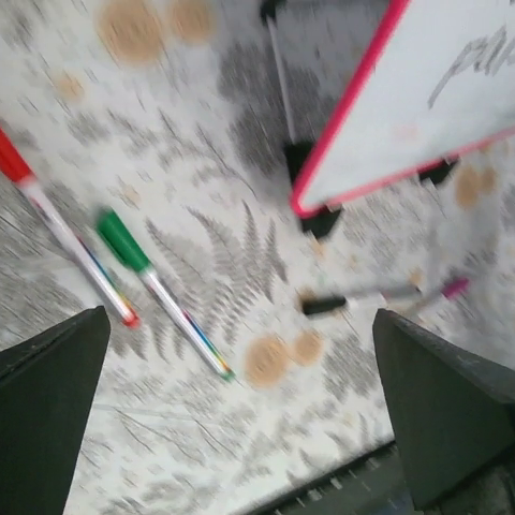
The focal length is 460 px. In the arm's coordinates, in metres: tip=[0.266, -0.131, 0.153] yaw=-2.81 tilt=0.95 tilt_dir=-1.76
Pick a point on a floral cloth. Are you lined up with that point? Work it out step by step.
Floral cloth: at (140, 112)
Where the gripper would land if lowered straight down: (104, 276)
Gap right in the picture: about 0.025 m
Gap up in the picture: about 0.095 m
Picture right, in the arm's axes = (cos(yaw), sin(yaw)) = (cos(-2.81), sin(-2.81)) = (-0.946, -0.326)
Picture up, in the arm's axes = (-sin(yaw), cos(yaw)) = (0.326, -0.946)
Move = gap right * picture right + gap up * picture up = 0.025 * (-0.946, -0.326) + 0.095 * (0.326, -0.946) = (0.007, -0.098) m
Target = tip + move = (0.266, -0.131) + (0.007, -0.098) = (0.273, -0.229) m
Length of the move = sqrt(0.007^2 + (-0.098)^2) = 0.098 m
Lined up (within 0.02 m)? 0.098 >= 0.02, so no
